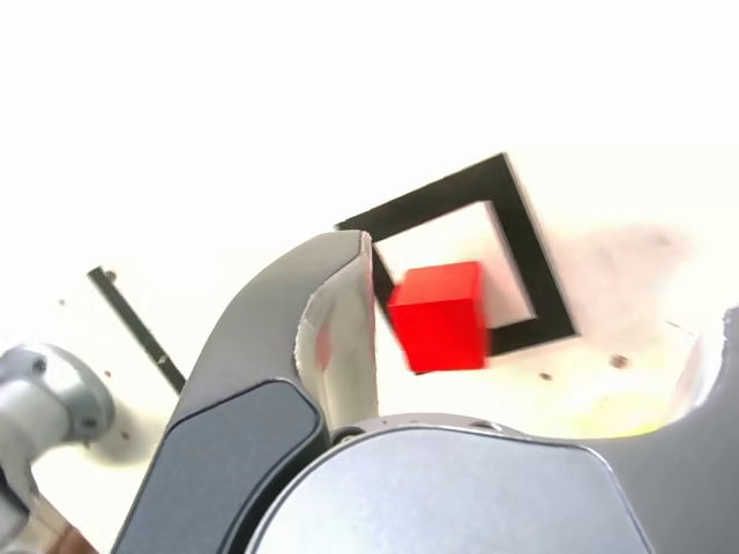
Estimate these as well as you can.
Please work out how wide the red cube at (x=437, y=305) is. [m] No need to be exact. 0.04
